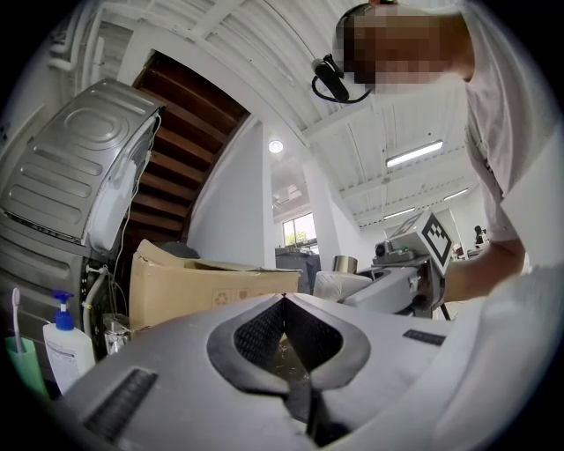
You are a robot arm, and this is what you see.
quick q: the surface at (396, 182) farther from cam than the surface at (352, 218)?

No.

quick q: the surface at (404, 211) farther from cam than the surface at (346, 150)?

Yes.

Give me the depth of the surface at (331, 133). (in centimetres)

155

the surface at (230, 167) further than 300 cm from cam

No.

distance from camera to the surface at (277, 131), in centimetres?

142

What is the Euclidean distance between the surface at (352, 218) and the surface at (277, 131), in centimetres?

390

